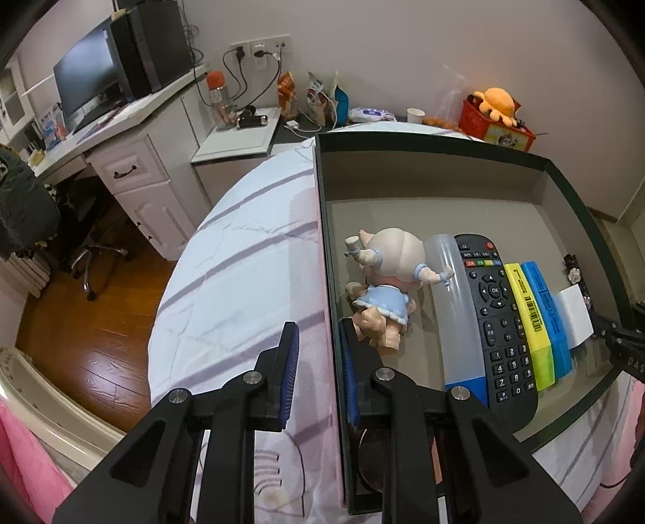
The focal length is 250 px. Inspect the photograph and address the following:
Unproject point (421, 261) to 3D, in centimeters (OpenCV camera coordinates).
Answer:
(6.2, -0.2, 13.8)

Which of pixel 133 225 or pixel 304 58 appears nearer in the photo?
pixel 304 58

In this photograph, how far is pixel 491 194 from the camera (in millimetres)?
210

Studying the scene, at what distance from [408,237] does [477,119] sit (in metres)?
1.05

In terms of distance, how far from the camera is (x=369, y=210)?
0.21 metres

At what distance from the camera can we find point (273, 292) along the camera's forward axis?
0.17 meters

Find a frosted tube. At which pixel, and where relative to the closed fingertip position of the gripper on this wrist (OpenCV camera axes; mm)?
(455, 306), offset (86, -9, 4)

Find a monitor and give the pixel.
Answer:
(89, 85)

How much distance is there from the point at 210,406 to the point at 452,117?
1.21 meters

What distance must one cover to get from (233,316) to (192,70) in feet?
3.46

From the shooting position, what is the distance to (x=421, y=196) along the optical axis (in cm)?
21.3

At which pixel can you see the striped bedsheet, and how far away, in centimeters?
[242, 274], 17.8 centimeters

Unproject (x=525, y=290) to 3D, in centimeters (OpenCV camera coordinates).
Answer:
(16.1, 2.0, 14.1)

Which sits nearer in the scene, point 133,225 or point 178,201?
point 178,201

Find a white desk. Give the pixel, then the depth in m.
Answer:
(133,169), 0.597 m

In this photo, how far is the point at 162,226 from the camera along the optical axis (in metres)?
0.85

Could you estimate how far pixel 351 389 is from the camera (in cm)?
7.8

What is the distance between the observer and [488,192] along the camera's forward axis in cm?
21.0

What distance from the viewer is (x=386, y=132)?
0.579ft

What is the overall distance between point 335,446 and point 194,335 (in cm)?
11.7

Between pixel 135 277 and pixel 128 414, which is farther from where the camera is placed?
pixel 135 277
